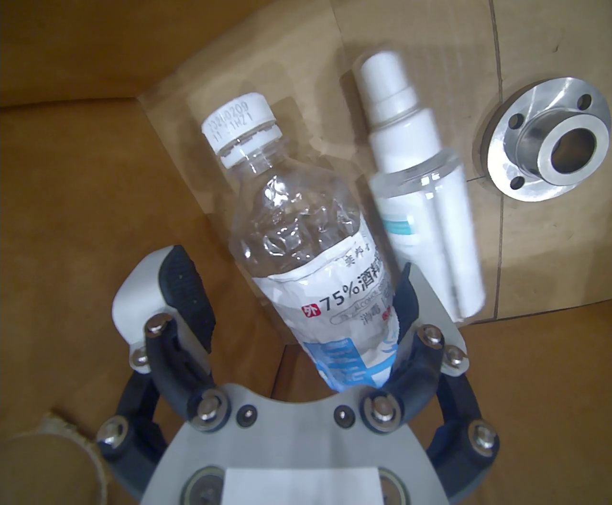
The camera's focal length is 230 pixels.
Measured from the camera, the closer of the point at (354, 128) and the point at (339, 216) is the point at (339, 216).
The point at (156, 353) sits 70 millimetres from the camera.
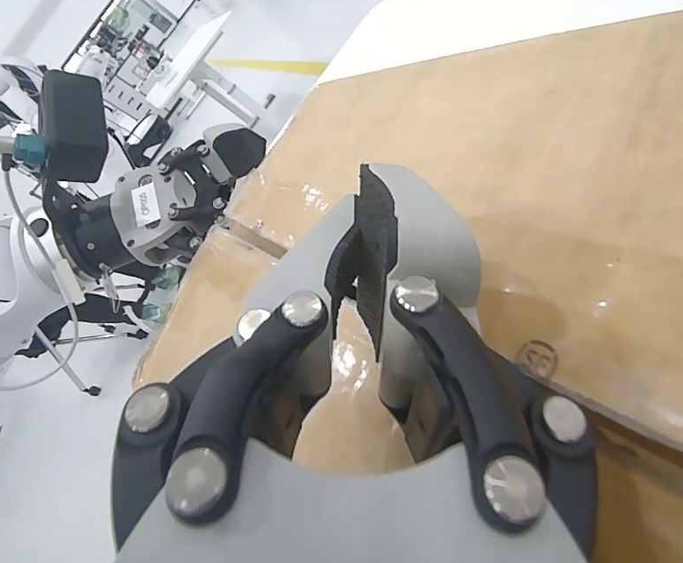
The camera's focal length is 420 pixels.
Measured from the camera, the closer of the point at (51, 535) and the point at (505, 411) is the point at (505, 411).
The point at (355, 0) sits 2386 millimetres from the camera.
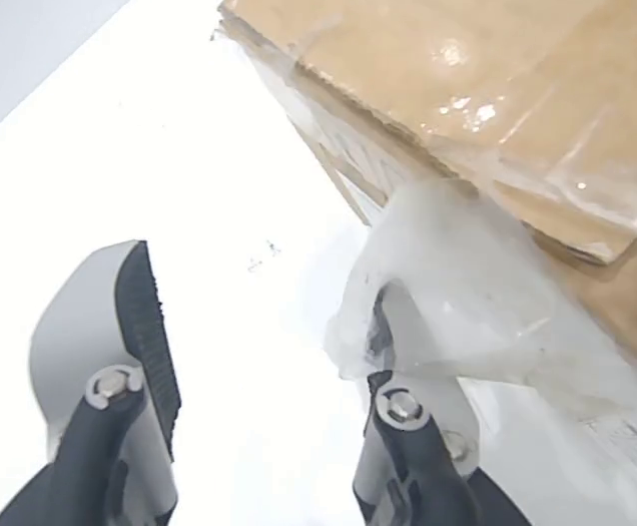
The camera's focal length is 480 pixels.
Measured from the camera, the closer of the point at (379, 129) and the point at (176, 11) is the point at (379, 129).
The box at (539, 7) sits 98 millimetres from the camera.
